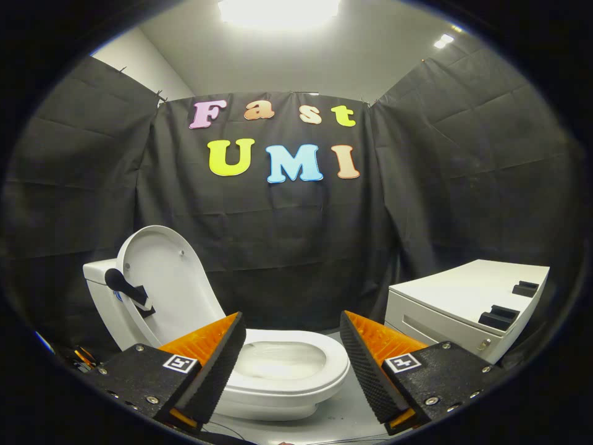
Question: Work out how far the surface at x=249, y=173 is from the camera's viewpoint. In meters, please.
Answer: 1.26

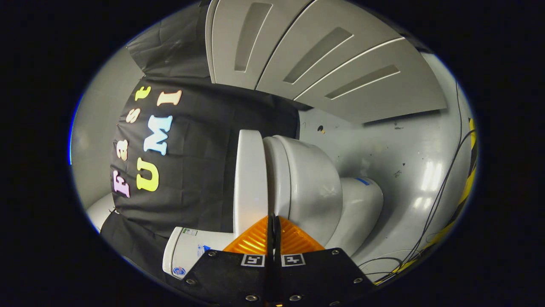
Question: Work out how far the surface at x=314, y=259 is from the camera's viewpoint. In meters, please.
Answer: 0.06

